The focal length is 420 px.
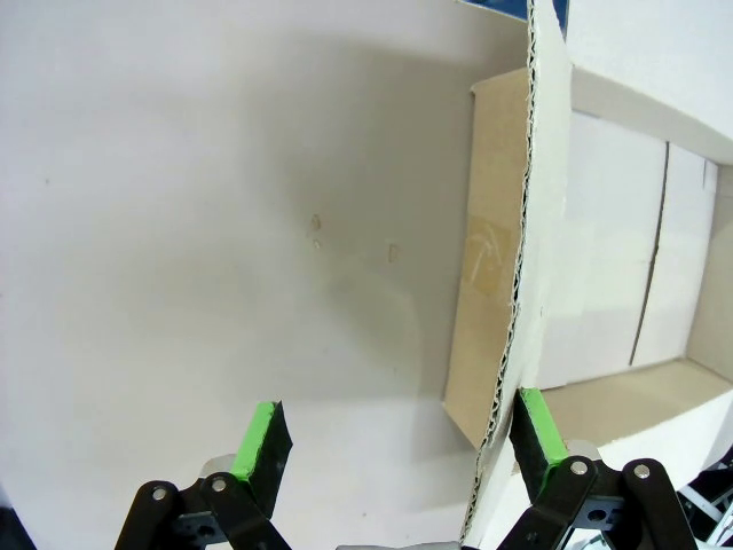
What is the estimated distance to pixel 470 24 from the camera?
256mm

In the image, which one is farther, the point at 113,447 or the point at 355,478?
the point at 355,478

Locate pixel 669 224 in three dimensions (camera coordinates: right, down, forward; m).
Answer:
(0.316, -0.060, 0.350)

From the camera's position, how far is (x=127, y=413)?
271 millimetres

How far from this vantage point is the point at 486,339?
266 mm

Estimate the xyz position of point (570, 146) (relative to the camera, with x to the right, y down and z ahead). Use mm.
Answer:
(166, -110, 299)

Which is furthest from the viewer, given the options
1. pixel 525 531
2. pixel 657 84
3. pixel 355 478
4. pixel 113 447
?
pixel 355 478

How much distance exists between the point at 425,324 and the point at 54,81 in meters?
0.323

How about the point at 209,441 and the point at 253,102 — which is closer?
the point at 253,102

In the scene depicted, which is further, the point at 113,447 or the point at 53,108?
the point at 113,447

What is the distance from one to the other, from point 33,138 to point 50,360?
0.532ft

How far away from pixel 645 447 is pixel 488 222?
24.5 centimetres

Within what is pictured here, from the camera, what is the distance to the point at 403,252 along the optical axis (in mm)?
290

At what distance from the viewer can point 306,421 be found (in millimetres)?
307

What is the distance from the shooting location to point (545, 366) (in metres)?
0.348

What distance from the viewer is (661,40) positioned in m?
0.183

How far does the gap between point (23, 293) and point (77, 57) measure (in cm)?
17.0

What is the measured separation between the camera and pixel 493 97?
0.804 feet

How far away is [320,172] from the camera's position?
0.261 metres

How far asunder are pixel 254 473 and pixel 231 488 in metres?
0.012

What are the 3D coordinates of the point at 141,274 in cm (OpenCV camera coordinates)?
(-15.0, -0.5, 24.9)

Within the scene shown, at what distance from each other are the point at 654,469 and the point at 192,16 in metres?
0.315

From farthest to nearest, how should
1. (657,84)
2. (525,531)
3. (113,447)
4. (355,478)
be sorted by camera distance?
1. (355,478)
2. (113,447)
3. (657,84)
4. (525,531)
